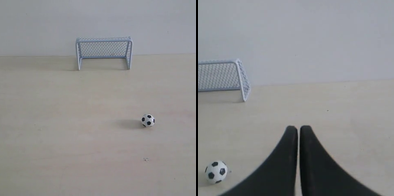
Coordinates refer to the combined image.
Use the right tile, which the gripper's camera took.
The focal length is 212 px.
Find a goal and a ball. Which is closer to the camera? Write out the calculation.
Goal: pixel (207, 77), depth: about 66.8 cm
Ball: pixel (217, 172), depth: about 34.7 cm
Compare the depths: 34.7 < 66.8
Closer to the camera: ball
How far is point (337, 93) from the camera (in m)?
0.628
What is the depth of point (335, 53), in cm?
64.9
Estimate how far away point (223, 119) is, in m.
0.535
